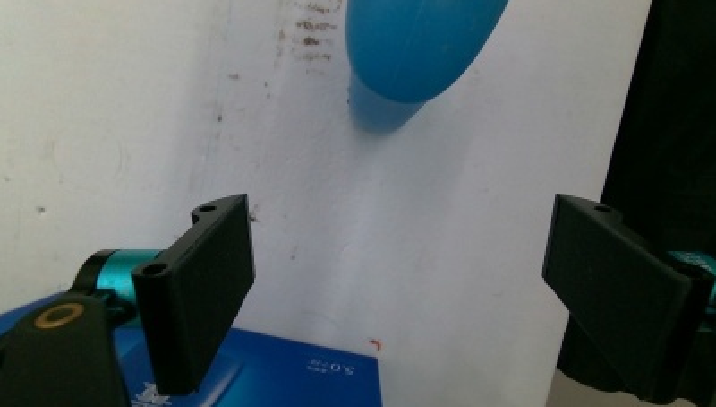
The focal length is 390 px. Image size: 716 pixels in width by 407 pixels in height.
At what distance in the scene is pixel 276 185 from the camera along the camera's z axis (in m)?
0.289

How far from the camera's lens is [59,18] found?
0.280m

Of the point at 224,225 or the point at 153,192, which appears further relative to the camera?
the point at 153,192

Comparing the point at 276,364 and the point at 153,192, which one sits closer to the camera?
the point at 276,364

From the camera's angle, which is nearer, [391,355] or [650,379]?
[650,379]

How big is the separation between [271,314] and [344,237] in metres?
0.082

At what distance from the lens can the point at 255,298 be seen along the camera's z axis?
296 mm

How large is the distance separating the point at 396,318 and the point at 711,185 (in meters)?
0.260

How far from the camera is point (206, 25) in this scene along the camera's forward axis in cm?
28.0

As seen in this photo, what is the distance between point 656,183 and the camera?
314 mm

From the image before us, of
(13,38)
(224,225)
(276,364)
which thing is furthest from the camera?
(13,38)

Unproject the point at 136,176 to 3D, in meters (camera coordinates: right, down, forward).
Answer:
(-0.164, -0.020, 0.288)

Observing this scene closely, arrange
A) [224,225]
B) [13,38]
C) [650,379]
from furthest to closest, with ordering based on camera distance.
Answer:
[13,38]
[224,225]
[650,379]

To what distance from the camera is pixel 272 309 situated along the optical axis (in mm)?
297

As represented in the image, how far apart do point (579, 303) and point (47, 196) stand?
348 mm

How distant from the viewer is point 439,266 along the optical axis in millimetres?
294

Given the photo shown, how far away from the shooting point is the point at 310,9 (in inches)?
11.00

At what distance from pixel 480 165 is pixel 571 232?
0.658ft

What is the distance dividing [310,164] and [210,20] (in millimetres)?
125

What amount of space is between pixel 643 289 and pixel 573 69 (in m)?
0.264

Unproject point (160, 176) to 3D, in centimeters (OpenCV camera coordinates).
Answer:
(-14.7, -2.0, 28.8)

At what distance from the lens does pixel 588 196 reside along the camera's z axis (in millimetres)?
291

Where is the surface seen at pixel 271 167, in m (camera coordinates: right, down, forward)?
(-0.064, -0.026, 0.288)
